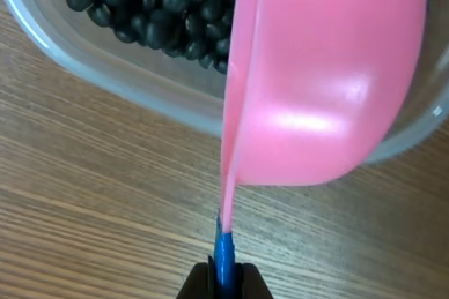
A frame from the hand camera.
On which side, left or right, of the fingers is the pink scoop located at column 329, row 20?
A. right
B. left
Answer: A. right
I'm the arm. In my wrist camera, how far is the pink scoop located at column 329, row 20 above or below where I'm pointing?
A. 6.2 cm down
B. 6.2 cm up
Answer: B. 6.2 cm up
What's the approach distance from the fingertips to the pink scoop located at column 329, row 20?
Answer: 1.2 cm
